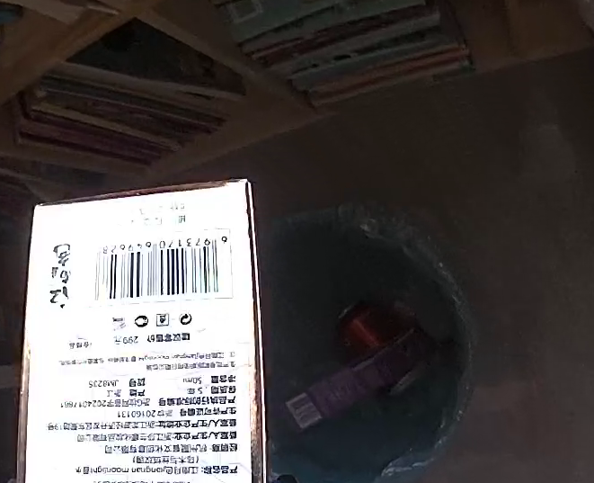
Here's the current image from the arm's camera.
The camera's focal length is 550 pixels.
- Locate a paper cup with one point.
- I can't find the paper cup in this picture.
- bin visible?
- yes
